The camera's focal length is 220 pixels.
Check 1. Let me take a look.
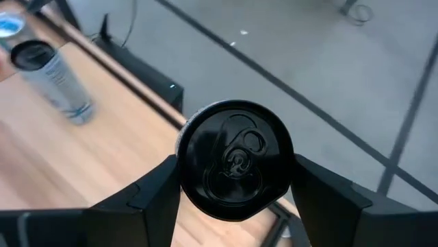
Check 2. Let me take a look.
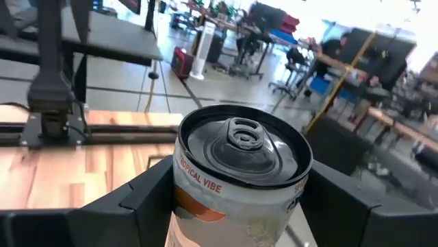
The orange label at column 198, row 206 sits 7.8 centimeters from the camera.
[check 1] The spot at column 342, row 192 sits 6.7 centimeters from the camera.
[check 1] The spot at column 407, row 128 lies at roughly 179.3 centimeters from the camera.
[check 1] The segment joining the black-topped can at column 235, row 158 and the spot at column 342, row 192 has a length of 4.7 centimeters.
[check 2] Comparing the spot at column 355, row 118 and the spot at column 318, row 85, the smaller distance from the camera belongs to the spot at column 355, row 118.
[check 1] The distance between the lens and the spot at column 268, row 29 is 197.0 centimeters.
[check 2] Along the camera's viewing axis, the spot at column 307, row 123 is 363.9 centimeters out.
